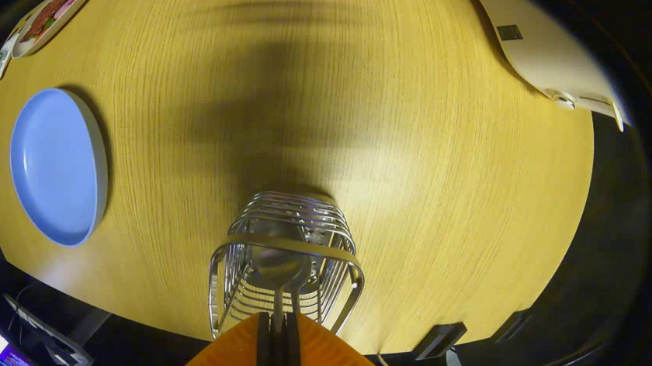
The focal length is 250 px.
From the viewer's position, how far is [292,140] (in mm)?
193

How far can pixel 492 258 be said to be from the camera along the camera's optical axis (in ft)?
0.770

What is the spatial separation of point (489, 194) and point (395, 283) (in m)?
0.141

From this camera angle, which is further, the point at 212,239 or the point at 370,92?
the point at 212,239

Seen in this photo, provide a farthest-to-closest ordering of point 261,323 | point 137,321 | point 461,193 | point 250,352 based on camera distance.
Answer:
point 137,321 → point 461,193 → point 261,323 → point 250,352

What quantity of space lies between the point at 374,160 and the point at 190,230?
0.180 meters

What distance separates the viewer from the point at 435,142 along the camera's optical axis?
0.643 feet

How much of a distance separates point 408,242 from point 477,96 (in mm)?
168

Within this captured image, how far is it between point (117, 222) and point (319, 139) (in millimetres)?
235

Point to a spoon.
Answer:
(279,259)

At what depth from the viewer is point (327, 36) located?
0.170 m

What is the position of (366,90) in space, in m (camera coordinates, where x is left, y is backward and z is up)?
(-0.033, -0.183, 0.082)

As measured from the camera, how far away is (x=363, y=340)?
0.266 m

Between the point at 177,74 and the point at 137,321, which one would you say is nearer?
the point at 177,74

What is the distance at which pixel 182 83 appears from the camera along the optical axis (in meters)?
0.173

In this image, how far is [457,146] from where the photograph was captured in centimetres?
19.7

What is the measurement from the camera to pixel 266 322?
108 mm

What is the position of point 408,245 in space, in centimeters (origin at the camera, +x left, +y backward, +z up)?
(-7.9, -22.3, -6.3)
